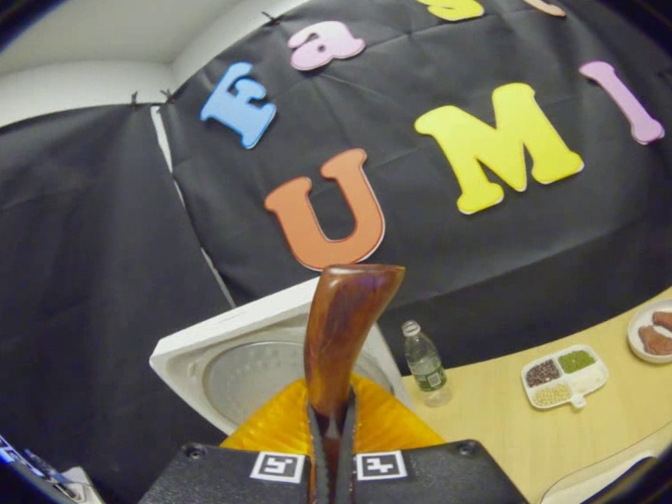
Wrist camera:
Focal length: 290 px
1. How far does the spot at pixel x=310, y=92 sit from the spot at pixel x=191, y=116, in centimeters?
roughly 43.6cm
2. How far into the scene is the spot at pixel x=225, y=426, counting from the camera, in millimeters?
roughly 192mm
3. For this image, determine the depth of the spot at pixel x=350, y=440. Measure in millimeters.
roughly 70mm
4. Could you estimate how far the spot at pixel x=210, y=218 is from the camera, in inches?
roughly 30.3in
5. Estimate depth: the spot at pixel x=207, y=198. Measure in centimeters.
roughly 77.0cm
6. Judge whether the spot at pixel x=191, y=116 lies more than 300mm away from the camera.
yes
